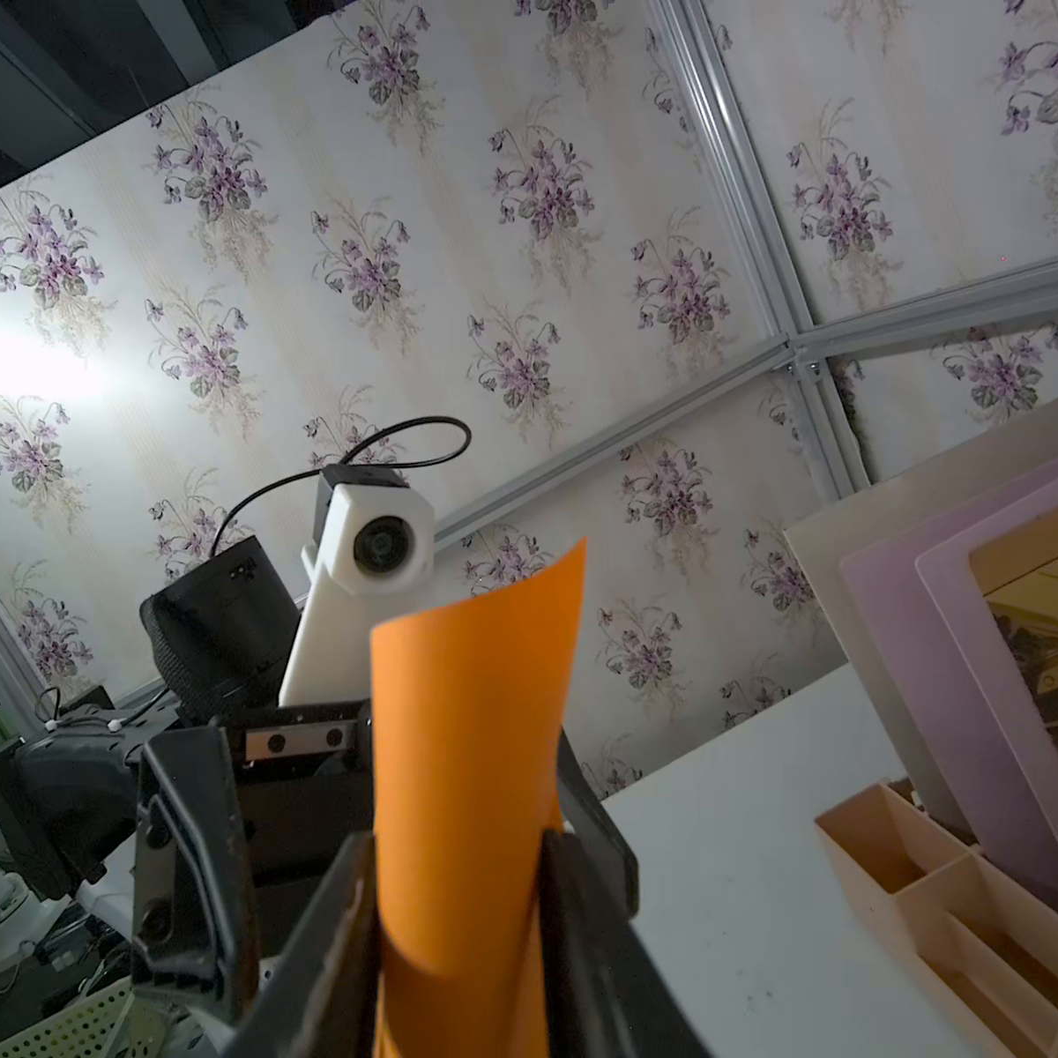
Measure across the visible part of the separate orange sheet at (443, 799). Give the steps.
Actual size: about 2.6 cm
Edges: (376, 799), (556, 799)
Size in the image = 556 - 376 = 180 px
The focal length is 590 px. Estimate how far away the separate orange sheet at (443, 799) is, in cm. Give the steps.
Distance from the camera = focal length * actual size / size in the image = 590 * 2.6 / 180 = 8.5 cm
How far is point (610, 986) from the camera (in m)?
0.063
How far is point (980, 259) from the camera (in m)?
0.533
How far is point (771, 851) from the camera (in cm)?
58.4
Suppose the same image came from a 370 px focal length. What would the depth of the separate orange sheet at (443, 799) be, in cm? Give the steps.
Distance from the camera = focal length * actual size / size in the image = 370 * 2.6 / 180 = 5.3 cm
